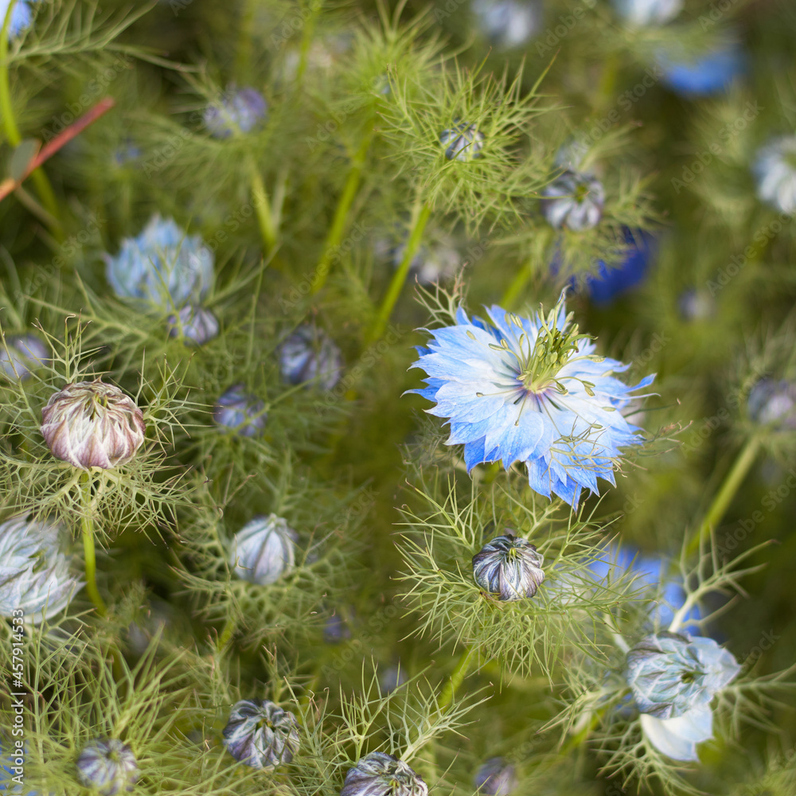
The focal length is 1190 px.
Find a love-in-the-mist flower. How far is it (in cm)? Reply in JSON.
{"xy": [531, 398], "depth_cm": 20.1}
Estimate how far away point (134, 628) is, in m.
0.219
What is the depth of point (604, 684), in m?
0.209
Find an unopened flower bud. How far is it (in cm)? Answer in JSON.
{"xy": [677, 673], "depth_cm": 19.7}
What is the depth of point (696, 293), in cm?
29.1
